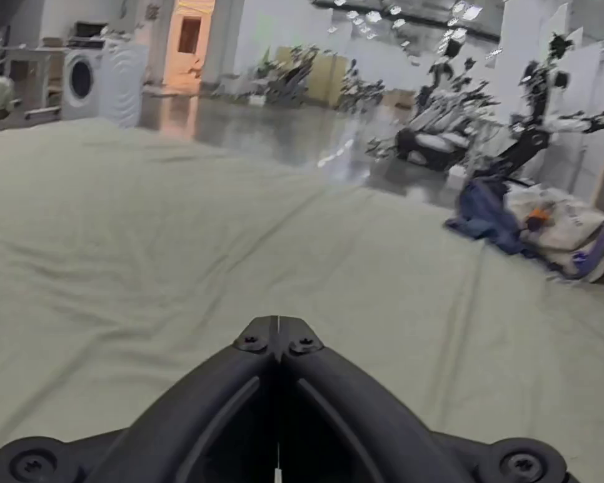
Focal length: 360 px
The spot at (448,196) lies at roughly 3.12 metres from the camera.
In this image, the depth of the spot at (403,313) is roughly 0.53 metres.
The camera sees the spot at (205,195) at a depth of 0.79 metres.
